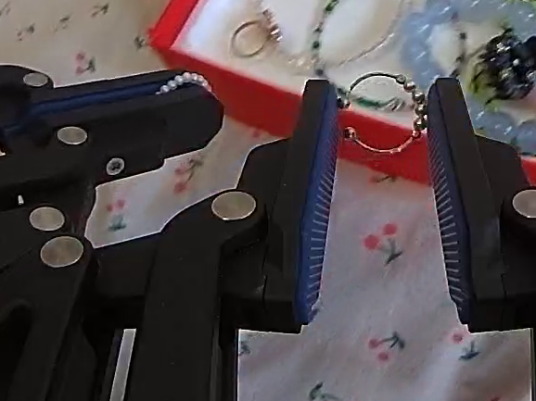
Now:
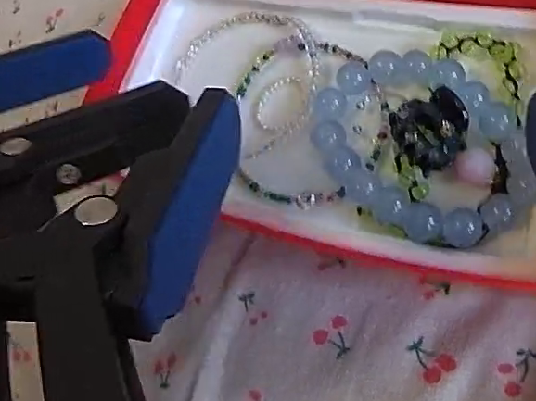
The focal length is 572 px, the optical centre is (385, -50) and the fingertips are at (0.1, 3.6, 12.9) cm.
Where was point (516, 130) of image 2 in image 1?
out of view
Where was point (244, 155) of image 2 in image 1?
[330, 64]
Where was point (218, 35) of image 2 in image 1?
out of view
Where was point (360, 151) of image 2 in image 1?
[443, 68]
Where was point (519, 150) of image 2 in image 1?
out of view
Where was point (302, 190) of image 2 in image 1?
[390, 97]
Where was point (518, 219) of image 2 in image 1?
out of view
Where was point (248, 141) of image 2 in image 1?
[333, 51]
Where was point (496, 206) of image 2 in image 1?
out of view
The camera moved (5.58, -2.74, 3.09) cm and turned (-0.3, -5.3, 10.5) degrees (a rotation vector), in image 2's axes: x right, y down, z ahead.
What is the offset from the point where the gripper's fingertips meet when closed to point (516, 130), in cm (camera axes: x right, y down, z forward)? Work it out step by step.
Same point in image 1: out of view, so can't triangulate
Depth by eye ≈ 16.1 cm
Right of the camera ≈ 3.9 cm
Down from the camera ≈ 5.3 cm
From the fingertips = (right, down, depth) - fingertips = (3.9, 5.3, 16.1) - (0.1, 3.6, 12.9) = (3.8, 1.7, 3.2) cm
Between the fingers? no
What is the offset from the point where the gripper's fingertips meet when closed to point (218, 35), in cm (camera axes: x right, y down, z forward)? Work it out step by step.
Same point in image 1: out of view, so can't triangulate
Depth by eye ≈ 21.7 cm
Right of the camera ≈ -6.6 cm
Down from the camera ≈ 3.3 cm
From the fingertips = (right, down, depth) - fingertips = (-6.6, 3.3, 21.7) - (0.1, 3.6, 12.9) = (-6.7, -0.3, 8.8) cm
Between the fingers? no
